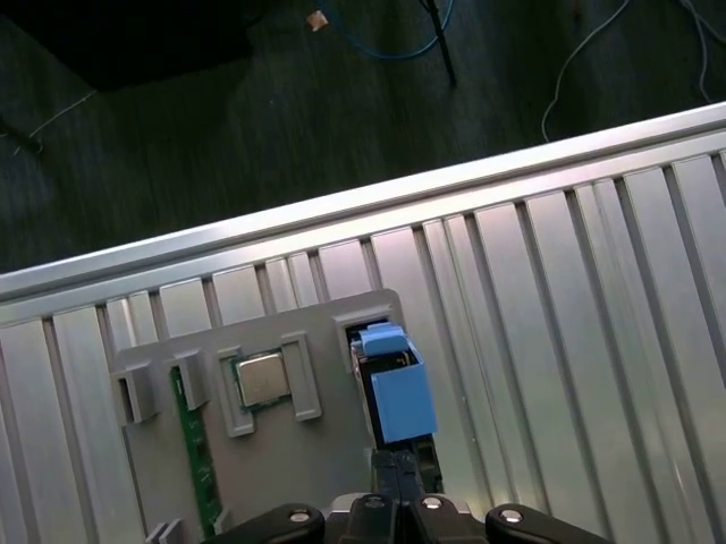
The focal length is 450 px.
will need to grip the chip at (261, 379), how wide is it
roughly 3.2 centimeters
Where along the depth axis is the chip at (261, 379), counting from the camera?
roughly 30.5 centimeters
